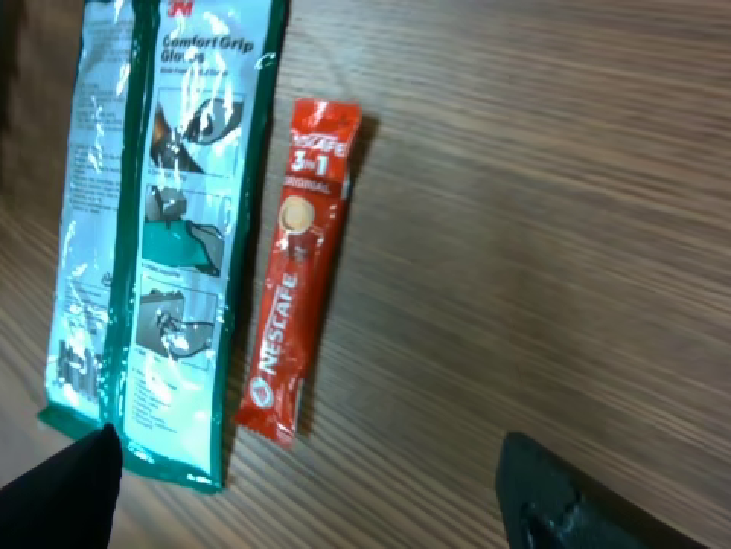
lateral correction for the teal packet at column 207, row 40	left
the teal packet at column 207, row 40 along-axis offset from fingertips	7.1 inches
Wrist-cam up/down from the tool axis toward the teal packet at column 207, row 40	up
